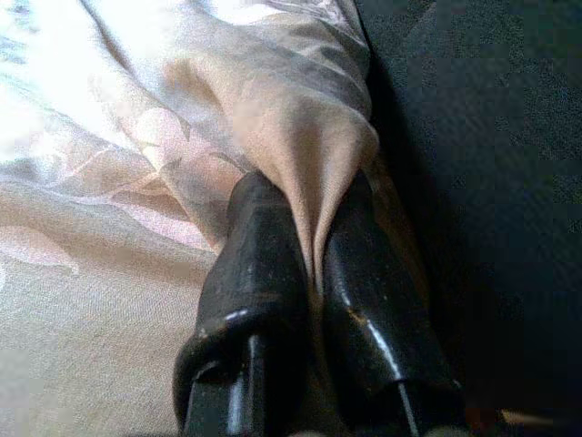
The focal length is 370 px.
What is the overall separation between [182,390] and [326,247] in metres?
0.035

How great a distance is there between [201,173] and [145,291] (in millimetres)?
32

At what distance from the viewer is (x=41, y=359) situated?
0.250 feet

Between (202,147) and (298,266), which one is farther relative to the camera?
(202,147)

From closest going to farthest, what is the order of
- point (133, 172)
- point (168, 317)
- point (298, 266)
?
point (298, 266), point (168, 317), point (133, 172)

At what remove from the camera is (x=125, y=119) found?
11.1cm

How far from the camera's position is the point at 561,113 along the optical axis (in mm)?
130

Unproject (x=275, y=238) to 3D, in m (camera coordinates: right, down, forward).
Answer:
(-0.002, 0.004, 0.061)

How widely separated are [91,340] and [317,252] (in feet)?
0.181

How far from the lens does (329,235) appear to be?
6.2cm

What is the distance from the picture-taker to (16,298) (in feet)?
0.269

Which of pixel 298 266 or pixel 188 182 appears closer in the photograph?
pixel 298 266

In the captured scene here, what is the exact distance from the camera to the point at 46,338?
0.078 m

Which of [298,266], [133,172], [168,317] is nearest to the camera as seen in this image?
[298,266]

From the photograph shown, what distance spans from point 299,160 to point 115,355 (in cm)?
5.7

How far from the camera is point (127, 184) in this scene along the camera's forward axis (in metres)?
0.102

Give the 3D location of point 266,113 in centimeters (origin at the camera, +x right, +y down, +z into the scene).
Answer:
(-0.5, -2.2, 8.0)

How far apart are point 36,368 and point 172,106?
78 millimetres

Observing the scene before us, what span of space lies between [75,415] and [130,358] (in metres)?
0.014

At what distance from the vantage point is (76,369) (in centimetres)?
7.6

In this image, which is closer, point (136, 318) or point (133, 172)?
point (136, 318)

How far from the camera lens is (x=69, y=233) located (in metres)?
0.091

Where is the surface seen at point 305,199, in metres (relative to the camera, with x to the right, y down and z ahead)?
(0.003, -0.003, 0.065)
